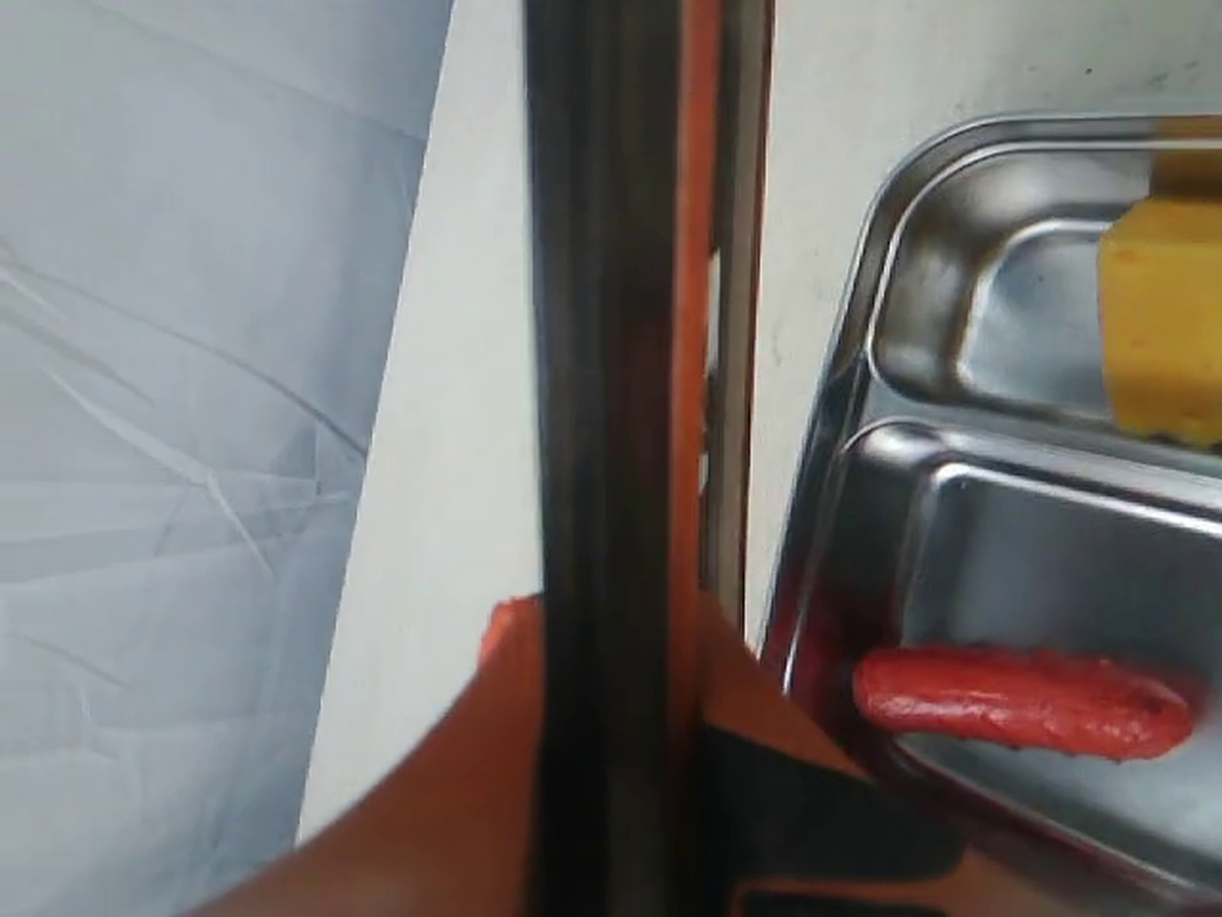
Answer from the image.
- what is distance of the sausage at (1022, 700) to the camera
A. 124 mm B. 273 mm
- B. 273 mm
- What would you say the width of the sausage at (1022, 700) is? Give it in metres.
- 0.027 m.
